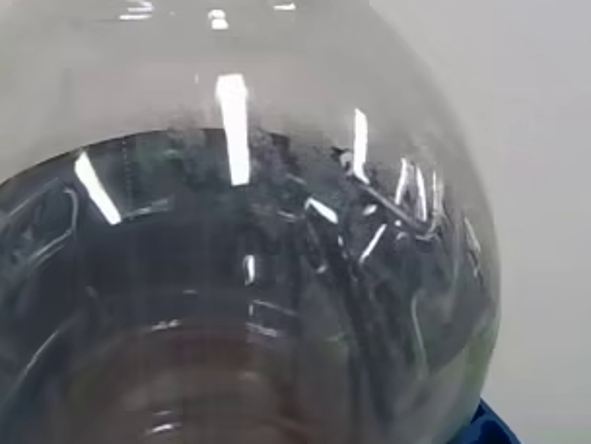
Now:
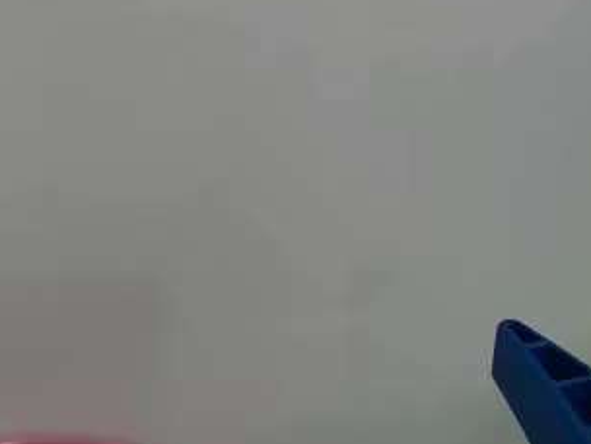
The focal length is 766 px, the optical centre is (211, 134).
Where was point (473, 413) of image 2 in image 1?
out of view
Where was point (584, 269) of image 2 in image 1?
out of view
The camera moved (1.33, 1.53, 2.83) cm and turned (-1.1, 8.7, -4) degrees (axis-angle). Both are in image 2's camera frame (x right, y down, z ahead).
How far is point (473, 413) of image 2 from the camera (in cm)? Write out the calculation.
Same point in image 1: out of view, so can't triangulate
Depth by eye ~ 37.9 cm
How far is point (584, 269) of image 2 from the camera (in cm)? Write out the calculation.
Same point in image 1: out of view, so can't triangulate
Depth by eye ~ 36.8 cm
